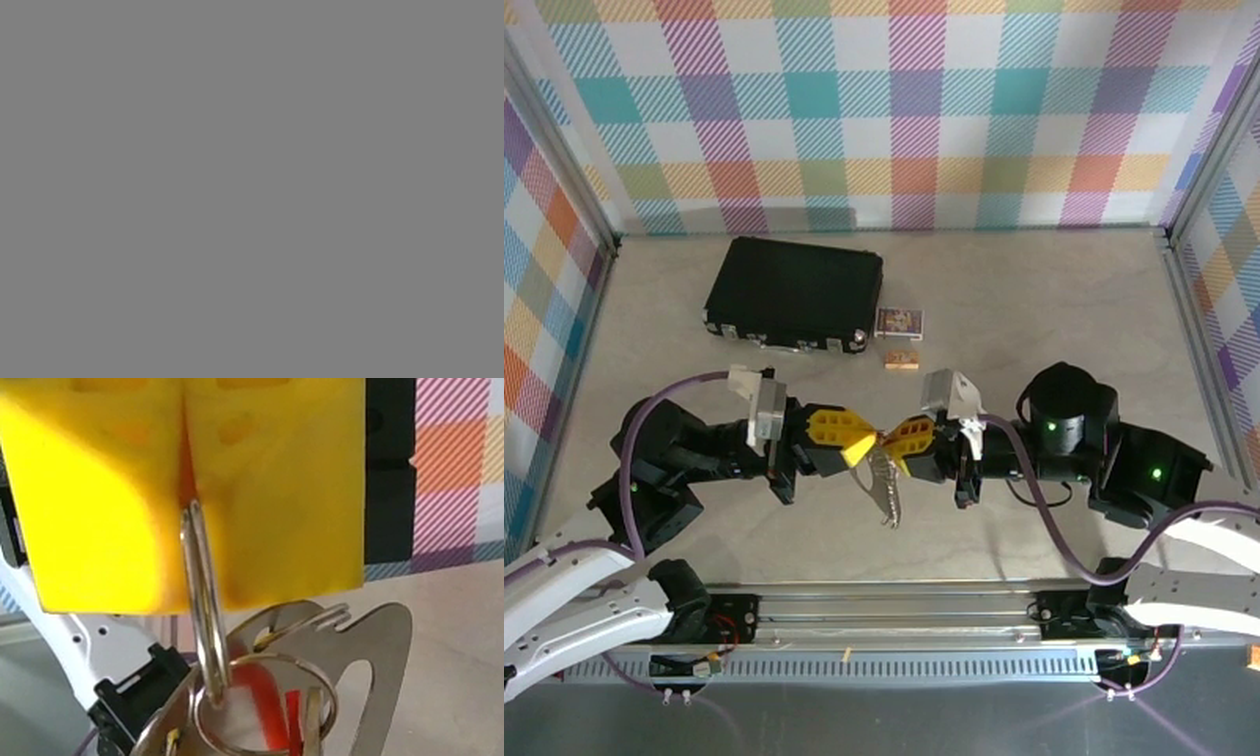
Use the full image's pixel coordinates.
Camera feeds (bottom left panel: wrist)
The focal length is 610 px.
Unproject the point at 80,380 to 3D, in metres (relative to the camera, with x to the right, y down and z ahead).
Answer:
(-0.022, -0.024, 0.083)

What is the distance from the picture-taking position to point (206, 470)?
0.219 ft

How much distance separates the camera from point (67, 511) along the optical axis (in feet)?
0.251

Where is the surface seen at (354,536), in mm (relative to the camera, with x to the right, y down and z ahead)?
(14, -4, 82)

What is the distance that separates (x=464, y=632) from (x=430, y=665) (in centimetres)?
6.5

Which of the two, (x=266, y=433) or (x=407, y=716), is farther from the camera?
(x=407, y=716)

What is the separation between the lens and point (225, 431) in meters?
0.073

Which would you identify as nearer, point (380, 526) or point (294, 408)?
point (294, 408)

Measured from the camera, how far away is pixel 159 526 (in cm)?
6.7

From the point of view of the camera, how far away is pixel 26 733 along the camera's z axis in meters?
0.618

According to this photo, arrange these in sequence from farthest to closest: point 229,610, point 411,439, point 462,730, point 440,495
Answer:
point 440,495, point 462,730, point 411,439, point 229,610

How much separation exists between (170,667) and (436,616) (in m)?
0.350

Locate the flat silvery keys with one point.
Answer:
[370, 675]

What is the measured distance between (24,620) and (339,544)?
762 millimetres

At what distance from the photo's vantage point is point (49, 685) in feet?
2.204

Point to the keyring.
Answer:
(231, 752)

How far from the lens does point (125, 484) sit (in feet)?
0.224

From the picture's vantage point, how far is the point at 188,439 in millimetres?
71
